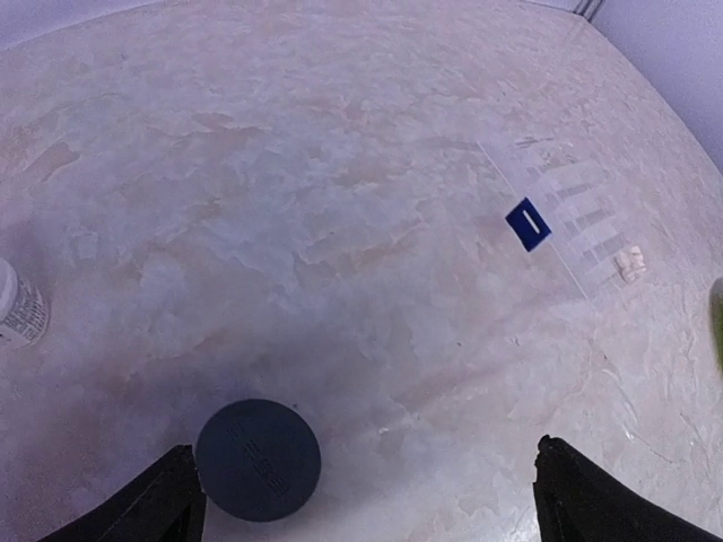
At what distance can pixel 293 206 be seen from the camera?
0.22 m

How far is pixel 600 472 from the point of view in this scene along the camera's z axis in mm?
69

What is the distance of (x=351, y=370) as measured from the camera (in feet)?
0.61

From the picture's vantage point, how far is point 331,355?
0.19 metres

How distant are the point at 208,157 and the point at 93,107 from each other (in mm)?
108

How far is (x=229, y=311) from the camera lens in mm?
185

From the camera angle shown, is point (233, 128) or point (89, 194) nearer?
point (89, 194)

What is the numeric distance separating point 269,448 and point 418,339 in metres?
0.09

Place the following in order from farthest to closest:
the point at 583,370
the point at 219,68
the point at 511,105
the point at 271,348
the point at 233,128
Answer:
1. the point at 511,105
2. the point at 219,68
3. the point at 233,128
4. the point at 583,370
5. the point at 271,348

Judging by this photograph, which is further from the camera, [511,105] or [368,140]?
[511,105]

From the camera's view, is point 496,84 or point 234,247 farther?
point 496,84

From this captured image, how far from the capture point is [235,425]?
0.15m

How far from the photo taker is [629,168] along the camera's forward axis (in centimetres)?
33.2

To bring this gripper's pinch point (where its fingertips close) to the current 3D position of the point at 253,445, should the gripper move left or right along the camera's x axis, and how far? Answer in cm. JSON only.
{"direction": "left", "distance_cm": 4.4}

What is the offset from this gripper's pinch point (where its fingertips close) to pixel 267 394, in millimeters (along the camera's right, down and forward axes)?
(-44, 5, 77)

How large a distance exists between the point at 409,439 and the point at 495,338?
7.5cm

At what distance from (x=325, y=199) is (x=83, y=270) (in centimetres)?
14.2

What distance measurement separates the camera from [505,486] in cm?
17.4

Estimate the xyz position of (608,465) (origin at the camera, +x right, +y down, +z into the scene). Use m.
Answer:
(0.148, 0.117, 0.189)

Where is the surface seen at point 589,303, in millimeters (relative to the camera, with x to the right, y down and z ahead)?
(152, 21, 239)

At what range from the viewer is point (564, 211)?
27.2 centimetres

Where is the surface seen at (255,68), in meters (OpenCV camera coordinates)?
(-0.081, -0.154, 0.269)

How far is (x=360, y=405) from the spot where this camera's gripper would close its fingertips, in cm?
8.6

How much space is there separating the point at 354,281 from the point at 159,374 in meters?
0.11

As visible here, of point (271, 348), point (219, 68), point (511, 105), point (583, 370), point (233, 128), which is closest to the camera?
point (271, 348)

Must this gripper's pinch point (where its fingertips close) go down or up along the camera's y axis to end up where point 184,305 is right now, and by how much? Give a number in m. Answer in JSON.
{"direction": "up", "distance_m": 0.034}

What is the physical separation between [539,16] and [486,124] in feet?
1.16
